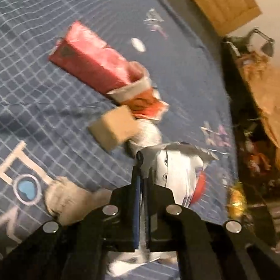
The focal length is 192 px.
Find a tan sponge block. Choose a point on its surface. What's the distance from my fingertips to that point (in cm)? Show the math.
Where the fingertips would meet: at (143, 177), depth ≈ 13.1 cm
Tan sponge block: at (114, 126), depth ≈ 16.2 cm
Ahead = object depth - fingertip depth = 16.2 - 13.1 = 3.1 cm
Right of the fingertips ≈ -2.4 cm
Down from the fingertips ≈ -3.5 cm
Distance = √(ahead² + right² + down²) = √(3.1² + (-2.4)² + (-3.5)²) = 5.3 cm
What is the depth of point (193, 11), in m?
1.129
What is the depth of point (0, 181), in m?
0.110
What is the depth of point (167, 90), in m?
0.382
